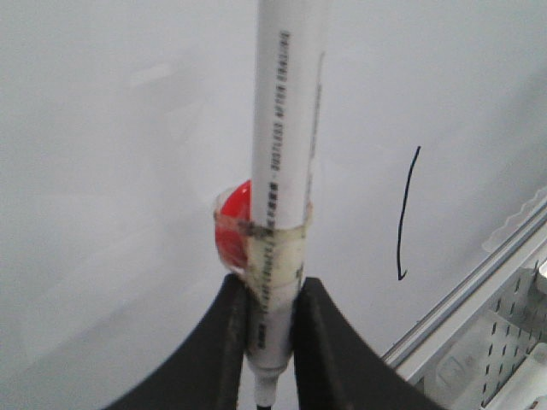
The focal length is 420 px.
Input: Depth check: is the spot at (208, 304) in front of the spot at (530, 20) from the camera's point of view?
Output: yes
Input: Depth comparison between the spot at (363, 65) and the spot at (152, 275): which is farther?
Output: spot at (363, 65)
Input: From where this photo was taken, how far away is the spot at (39, 130)? Answer in mm.
Output: 126
Input: Ranking the spot at (80, 371) and the spot at (317, 190) by distance from the camera, which comes out farther?
Output: spot at (317, 190)
Input: Not the pixel distance, the real one: how far is the spot at (530, 20) from the spot at (80, 371)? Answer in mm.
Output: 337
Input: How far do you reckon the spot at (152, 275) is from the spot at (208, 304)? Answer in mm.
Output: 36
Input: Measure the spot at (363, 65) to the spot at (317, 190), straight line. Answer in mm.
Output: 65
